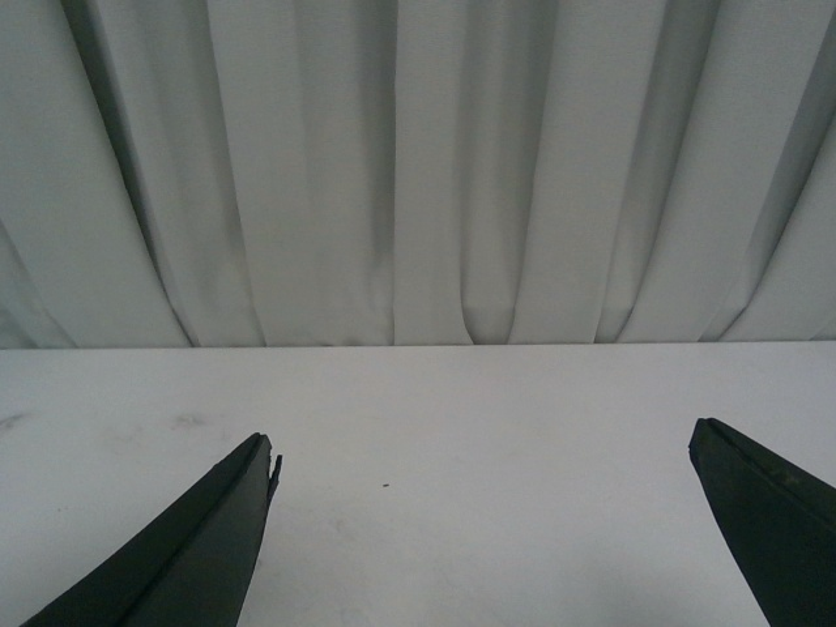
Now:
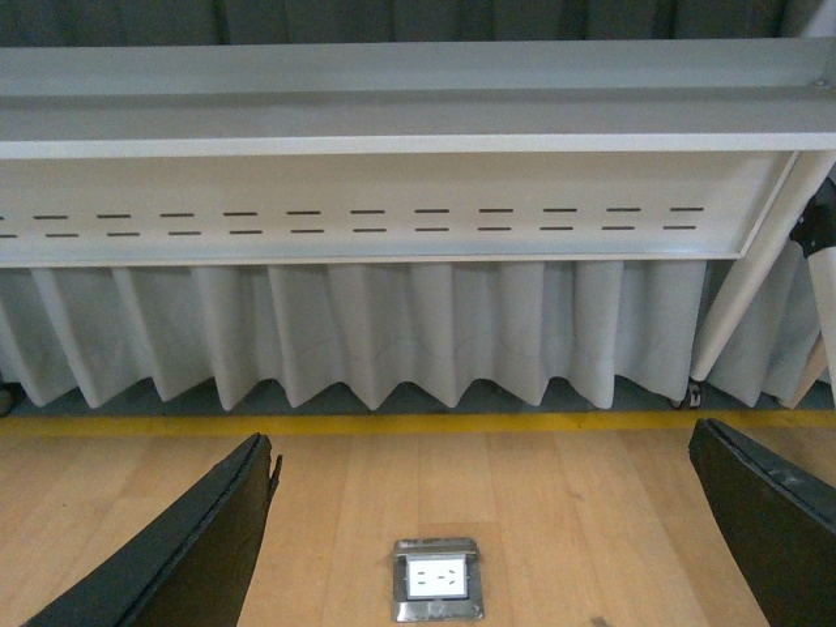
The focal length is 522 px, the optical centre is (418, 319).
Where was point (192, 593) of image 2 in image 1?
on the gripper
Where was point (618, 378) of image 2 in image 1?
hidden
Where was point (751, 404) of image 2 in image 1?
hidden
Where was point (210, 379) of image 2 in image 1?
hidden
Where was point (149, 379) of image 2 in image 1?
hidden
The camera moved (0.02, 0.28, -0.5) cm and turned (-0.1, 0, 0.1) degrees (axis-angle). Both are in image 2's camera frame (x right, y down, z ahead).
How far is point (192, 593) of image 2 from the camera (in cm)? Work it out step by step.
Match in image 1: it moves with the camera, so can't triangulate
Depth by eye ≈ 7.1 cm
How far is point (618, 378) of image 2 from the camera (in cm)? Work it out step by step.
Match in image 1: hidden, so can't triangulate
Depth by eye ≈ 101.8 cm
